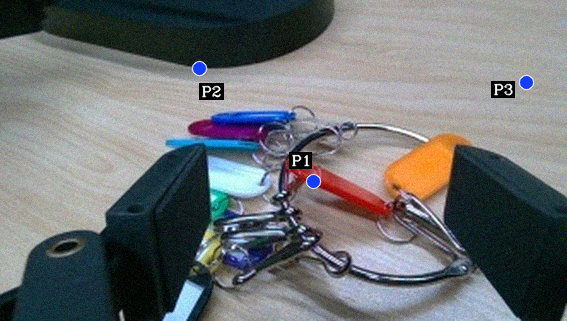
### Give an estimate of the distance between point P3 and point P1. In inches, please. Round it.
~6 inches

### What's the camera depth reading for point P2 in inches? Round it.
~10 inches

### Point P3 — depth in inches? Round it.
~8 inches

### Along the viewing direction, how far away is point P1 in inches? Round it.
~6 inches

